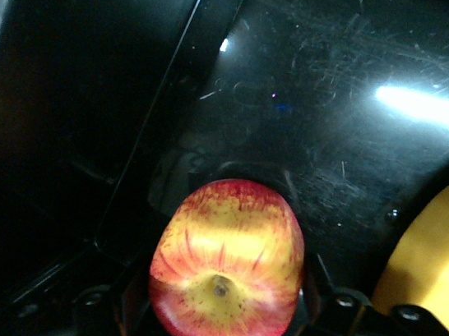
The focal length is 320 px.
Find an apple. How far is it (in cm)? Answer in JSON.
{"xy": [227, 264], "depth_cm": 12.2}
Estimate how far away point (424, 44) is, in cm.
15.8
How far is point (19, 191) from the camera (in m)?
0.117
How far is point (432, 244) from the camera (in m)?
0.145
